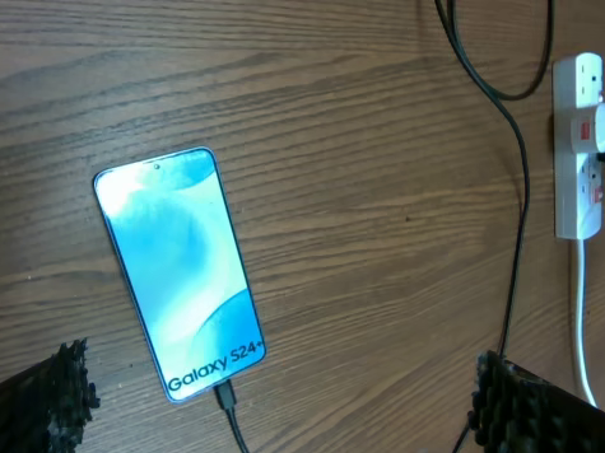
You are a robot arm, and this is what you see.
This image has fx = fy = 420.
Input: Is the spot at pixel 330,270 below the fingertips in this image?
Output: no
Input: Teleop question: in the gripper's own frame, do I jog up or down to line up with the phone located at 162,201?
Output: down
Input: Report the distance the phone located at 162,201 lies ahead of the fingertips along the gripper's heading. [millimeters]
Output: 167 mm
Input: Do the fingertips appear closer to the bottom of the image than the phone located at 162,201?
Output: yes
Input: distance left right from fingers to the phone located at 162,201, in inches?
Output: left: 3.0 in
